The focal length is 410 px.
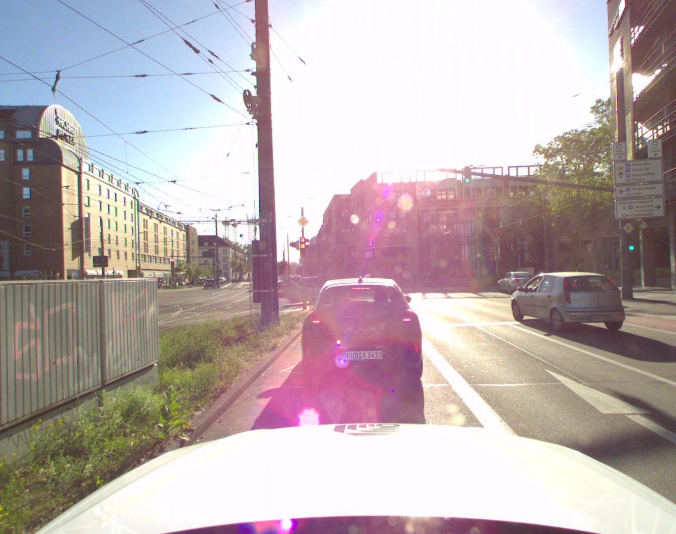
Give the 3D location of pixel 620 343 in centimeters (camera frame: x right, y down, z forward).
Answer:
(576, 153, 793)

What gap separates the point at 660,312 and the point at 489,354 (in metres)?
10.2

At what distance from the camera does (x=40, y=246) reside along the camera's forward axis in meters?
62.2

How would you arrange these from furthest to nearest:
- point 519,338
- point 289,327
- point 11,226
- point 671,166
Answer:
point 11,226, point 671,166, point 289,327, point 519,338

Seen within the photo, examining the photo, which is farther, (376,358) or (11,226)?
(11,226)

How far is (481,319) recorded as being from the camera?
497 inches

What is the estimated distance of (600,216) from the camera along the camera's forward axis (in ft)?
183

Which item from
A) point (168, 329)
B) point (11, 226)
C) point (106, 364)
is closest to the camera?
point (106, 364)

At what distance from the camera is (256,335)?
9.71 meters

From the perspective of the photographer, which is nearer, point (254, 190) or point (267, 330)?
point (267, 330)

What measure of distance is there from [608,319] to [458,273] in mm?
63339

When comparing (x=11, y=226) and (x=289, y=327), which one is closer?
(x=289, y=327)

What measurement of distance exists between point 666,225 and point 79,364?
32.0m

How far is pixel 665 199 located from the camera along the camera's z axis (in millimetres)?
20868

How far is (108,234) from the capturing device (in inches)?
3076

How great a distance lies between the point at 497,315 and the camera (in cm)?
1339

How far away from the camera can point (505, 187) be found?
240 ft

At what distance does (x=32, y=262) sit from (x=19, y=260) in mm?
1837

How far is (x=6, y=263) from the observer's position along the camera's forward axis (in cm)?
5774

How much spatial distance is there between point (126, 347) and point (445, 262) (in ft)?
241

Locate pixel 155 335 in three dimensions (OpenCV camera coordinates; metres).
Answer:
(-2.30, 0.86, 5.31)

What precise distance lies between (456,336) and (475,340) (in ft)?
2.26

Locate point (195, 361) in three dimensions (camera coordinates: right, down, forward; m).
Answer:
(-2.40, 1.59, 7.04)
